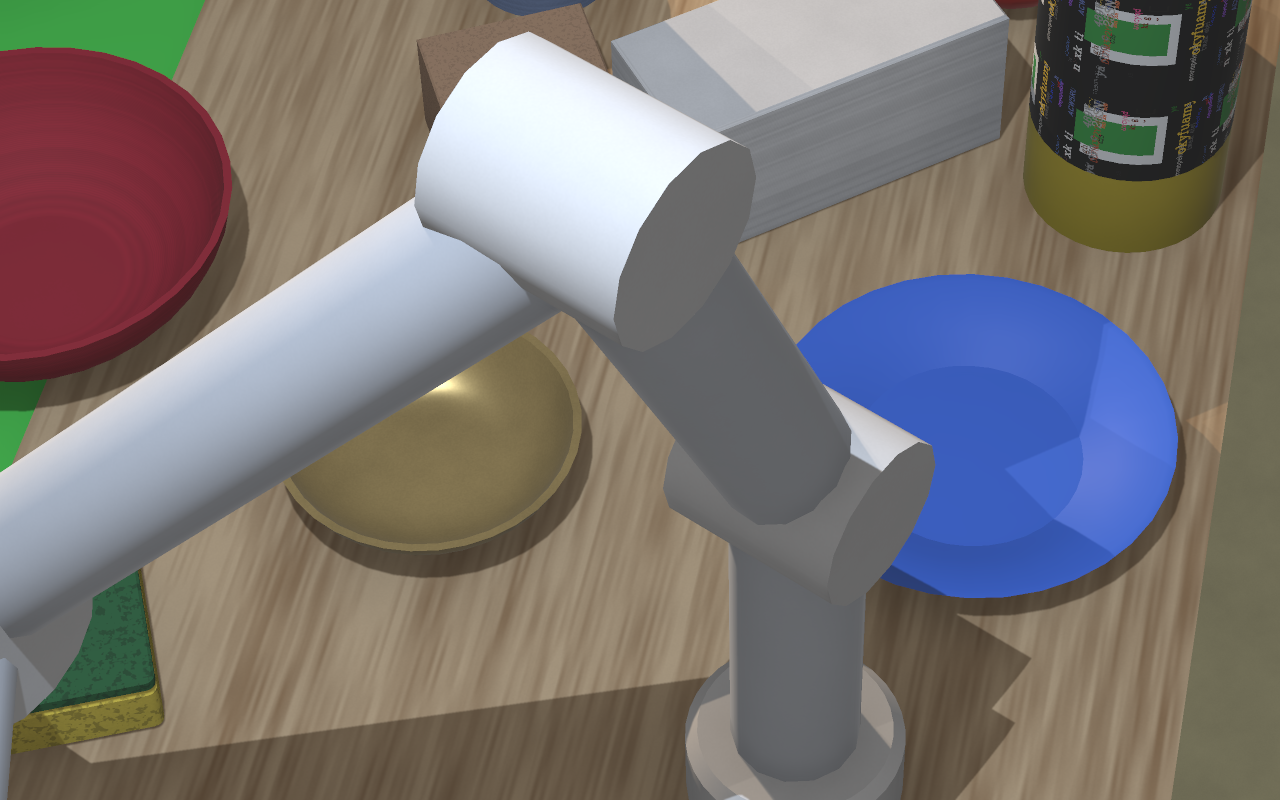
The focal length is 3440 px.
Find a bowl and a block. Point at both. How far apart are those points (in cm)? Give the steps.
Bowl: pixel (453, 458), depth ≈ 123.7 cm
Block: pixel (828, 89), depth ≈ 126.0 cm
Offset across the image ≈ 19.2 cm
Depth offset = 126.0 - 123.7 = 2.3 cm
Straight-line distance = √(offset across the image² + depth offset²) = √(19.2² + 2.3²) = 19.3 cm
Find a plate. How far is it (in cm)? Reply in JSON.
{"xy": [1006, 427], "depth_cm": 123.9}
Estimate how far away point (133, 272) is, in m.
1.296
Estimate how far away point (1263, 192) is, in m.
2.377
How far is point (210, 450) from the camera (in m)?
0.874
